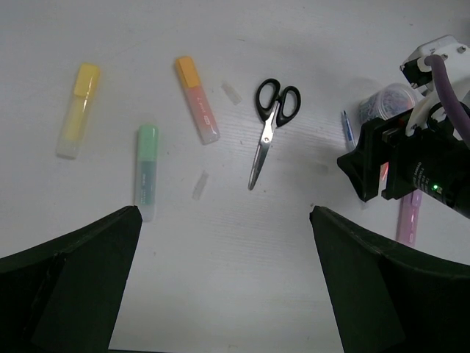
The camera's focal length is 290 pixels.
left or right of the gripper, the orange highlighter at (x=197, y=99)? left
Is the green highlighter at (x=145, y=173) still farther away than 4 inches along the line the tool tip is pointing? yes
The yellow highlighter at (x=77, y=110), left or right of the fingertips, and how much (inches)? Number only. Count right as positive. -7
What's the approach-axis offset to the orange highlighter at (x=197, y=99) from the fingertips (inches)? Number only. 9
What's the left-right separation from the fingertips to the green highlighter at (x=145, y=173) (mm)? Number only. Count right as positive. -105
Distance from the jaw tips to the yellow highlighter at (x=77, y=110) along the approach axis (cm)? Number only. 20
